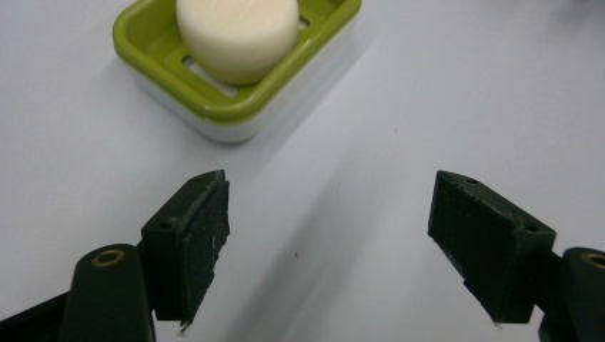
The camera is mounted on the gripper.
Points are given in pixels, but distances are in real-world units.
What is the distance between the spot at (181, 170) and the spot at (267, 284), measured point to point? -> It's about 0.078 metres.
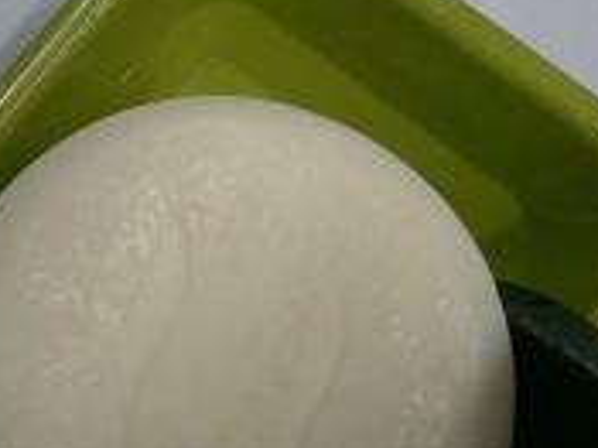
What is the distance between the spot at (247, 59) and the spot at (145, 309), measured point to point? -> It's about 0.077 metres.
